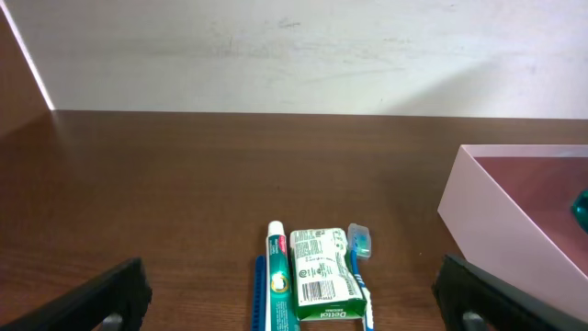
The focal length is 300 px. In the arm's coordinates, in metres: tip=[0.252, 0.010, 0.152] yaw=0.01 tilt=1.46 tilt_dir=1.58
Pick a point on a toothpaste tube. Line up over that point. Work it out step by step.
Toothpaste tube: at (287, 316)
Where the gripper would land: below the image
Gap right in the image ≈ -0.004 m
Gap up in the image ≈ 0.074 m
Image right, in the arm's axes = (cos(yaw), sin(yaw)) = (cos(0.01), sin(0.01)) = (1.000, 0.010)
Image up, in the arm's axes = (-sin(yaw), cos(yaw)) = (-0.010, 1.000)
Move = gap right × image right + gap up × image up = -0.004 × (1.000, 0.010) + 0.074 × (-0.010, 1.000) = (-0.005, 0.074) m
New position = tip + move = (0.252, 0.010) + (-0.005, 0.074) = (0.247, 0.084) m
Length of the move = √((-0.005)² + 0.074²) = 0.074 m
Lined up to begin with (within 0.02 m)? 0.074 ≥ 0.02, so no
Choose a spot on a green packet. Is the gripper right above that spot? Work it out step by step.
Green packet: at (329, 299)
Where the gripper would land: below the image
Gap right in the image ≈ 0.030 m
Gap up in the image ≈ 0.080 m
Image right, in the arm's axes = (cos(yaw), sin(yaw)) = (cos(0.01), sin(0.01)) = (1.000, 0.010)
Image up, in the arm's axes = (-sin(yaw), cos(yaw)) = (-0.010, 1.000)
Move = gap right × image right + gap up × image up = 0.030 × (1.000, 0.010) + 0.080 × (-0.010, 1.000) = (0.029, 0.080) m
New position = tip + move = (0.252, 0.010) + (0.029, 0.080) = (0.281, 0.090) m
Length of the move = √(0.029² + 0.080²) = 0.085 m
Lined up (within 0.02 m)? 0.085 ≥ 0.02, so no
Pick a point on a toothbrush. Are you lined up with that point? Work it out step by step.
Toothbrush: at (358, 233)
Where the gripper would land: below the image
Gap right in the image ≈ 0.071 m
Gap up in the image ≈ 0.170 m
Image right, in the arm's axes = (cos(yaw), sin(yaw)) = (cos(0.01), sin(0.01)) = (1.000, 0.010)
Image up, in the arm's axes = (-sin(yaw), cos(yaw)) = (-0.010, 1.000)
Move = gap right × image right + gap up × image up = 0.071 × (1.000, 0.010) + 0.170 × (-0.010, 1.000) = (0.069, 0.171) m
New position = tip + move = (0.252, 0.010) + (0.069, 0.171) = (0.321, 0.181) m
Length of the move = √(0.069² + 0.171²) = 0.184 m
Lined up (within 0.02 m)? 0.184 ≥ 0.02, so no
